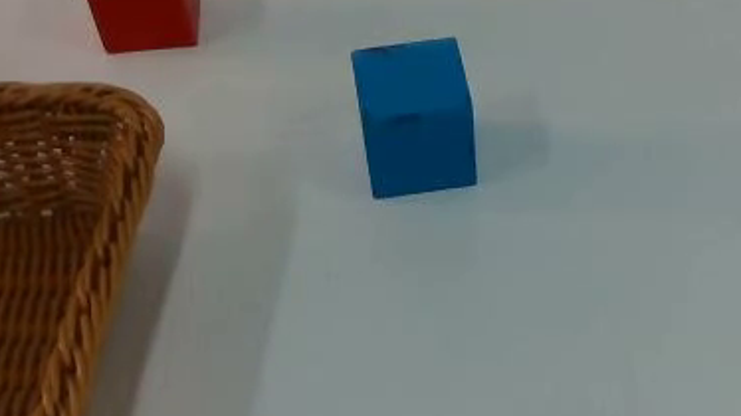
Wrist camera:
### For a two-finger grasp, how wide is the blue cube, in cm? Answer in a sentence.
A gripper closing on the blue cube needs an opening of about 4.8 cm.

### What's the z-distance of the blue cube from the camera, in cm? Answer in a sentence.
The distance from the camera to the blue cube is 53.2 cm.

